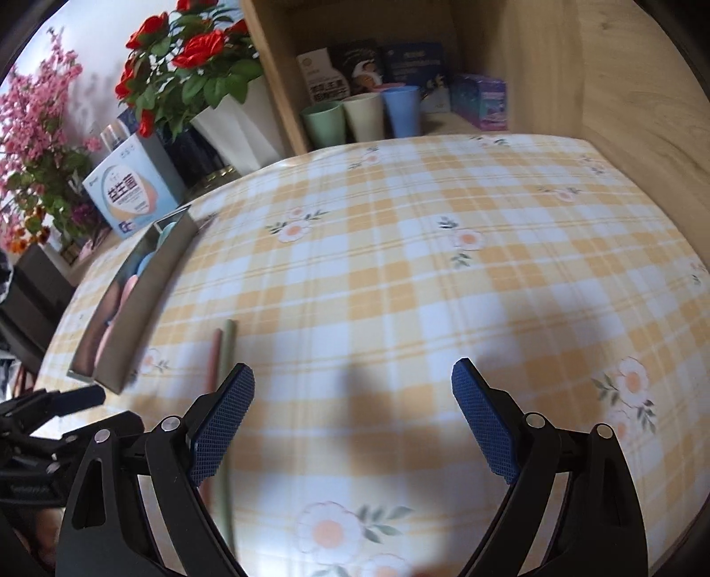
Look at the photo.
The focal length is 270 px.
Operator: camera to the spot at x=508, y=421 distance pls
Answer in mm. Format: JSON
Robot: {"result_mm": 68}
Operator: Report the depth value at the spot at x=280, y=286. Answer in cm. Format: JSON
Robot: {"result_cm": 23.6}
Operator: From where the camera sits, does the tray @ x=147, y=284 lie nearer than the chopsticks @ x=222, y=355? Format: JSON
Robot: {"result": false}
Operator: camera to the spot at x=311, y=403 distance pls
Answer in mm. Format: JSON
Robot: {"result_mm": 160}
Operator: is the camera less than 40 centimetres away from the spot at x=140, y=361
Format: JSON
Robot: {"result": true}
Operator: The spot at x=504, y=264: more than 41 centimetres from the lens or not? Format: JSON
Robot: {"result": false}
